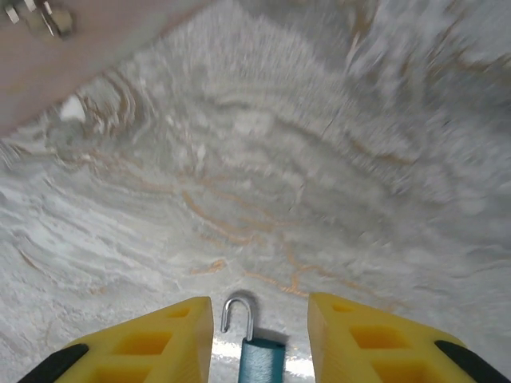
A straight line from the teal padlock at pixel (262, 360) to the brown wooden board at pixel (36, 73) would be 21.7 cm long.
